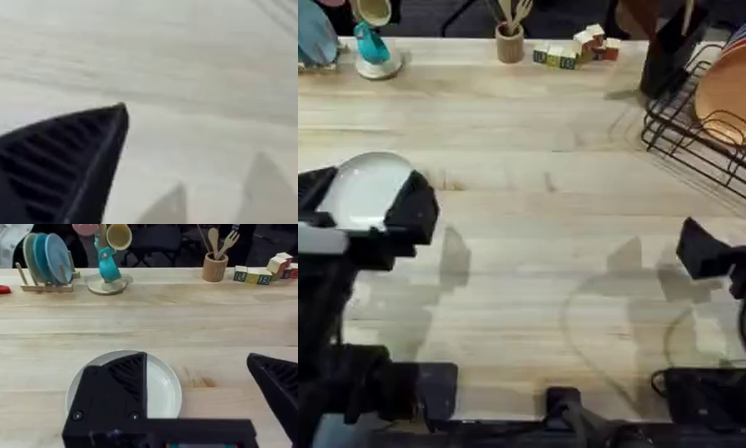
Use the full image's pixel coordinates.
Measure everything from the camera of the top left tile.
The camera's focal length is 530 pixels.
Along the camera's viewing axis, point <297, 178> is 295 millimetres out.
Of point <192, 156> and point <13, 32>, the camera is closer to point <192, 156>.
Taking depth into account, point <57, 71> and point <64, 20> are 38 millimetres apart.
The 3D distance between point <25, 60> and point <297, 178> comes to 182 millimetres.
